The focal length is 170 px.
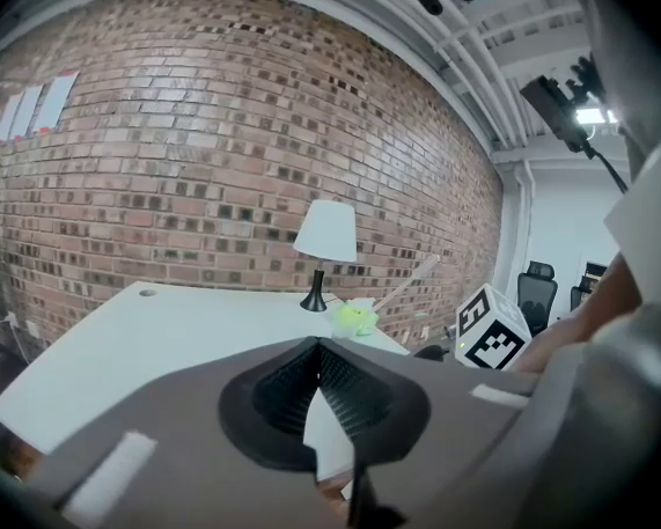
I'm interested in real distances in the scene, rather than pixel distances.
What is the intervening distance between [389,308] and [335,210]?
2.614 ft

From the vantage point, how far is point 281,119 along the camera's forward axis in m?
0.540

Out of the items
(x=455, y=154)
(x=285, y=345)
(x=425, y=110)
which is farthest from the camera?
(x=455, y=154)

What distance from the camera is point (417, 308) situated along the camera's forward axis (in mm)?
1228

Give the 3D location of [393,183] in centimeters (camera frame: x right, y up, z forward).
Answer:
(34.7, 43.5, 86.9)

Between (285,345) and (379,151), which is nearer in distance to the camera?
(285,345)

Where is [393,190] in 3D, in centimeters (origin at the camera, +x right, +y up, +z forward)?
(34.6, 39.8, 87.8)

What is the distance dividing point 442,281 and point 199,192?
1690 mm

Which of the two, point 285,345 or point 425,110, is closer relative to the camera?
point 285,345

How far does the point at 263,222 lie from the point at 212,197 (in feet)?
0.682

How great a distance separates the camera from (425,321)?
4.398ft

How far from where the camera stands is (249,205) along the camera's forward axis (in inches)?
22.54

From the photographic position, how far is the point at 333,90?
1.966 ft

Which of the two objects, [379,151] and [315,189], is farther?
[379,151]

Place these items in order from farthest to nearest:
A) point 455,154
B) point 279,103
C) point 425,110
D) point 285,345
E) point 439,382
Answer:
1. point 455,154
2. point 425,110
3. point 279,103
4. point 285,345
5. point 439,382

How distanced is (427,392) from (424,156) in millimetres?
1318

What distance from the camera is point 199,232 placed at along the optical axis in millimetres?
509

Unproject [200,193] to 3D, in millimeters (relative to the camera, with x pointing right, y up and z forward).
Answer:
(-448, 242, 481)

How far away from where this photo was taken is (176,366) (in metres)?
0.217

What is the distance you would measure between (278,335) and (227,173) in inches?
22.16

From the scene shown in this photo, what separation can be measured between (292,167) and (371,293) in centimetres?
74.1

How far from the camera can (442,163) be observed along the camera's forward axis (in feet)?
3.538

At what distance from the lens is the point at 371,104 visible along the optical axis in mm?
704
